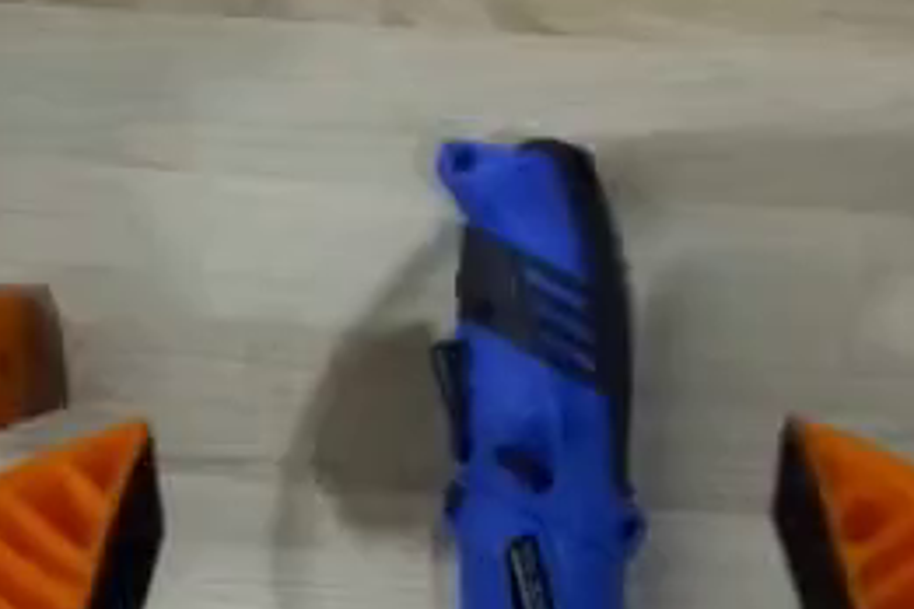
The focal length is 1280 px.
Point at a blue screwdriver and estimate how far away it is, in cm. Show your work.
Position in the image: (534, 362)
Edges: (456, 543), (642, 532)
Span in the image = √((642 - 456)² + (543 - 532)²) = 186 px
Physical span ≈ 5.1 cm
Distance = focal length × physical span / span in the image = 1280 × 5.1 / 186 = 35.1 cm
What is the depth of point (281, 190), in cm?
37.9
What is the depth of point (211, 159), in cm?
38.0
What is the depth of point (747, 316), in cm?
37.6
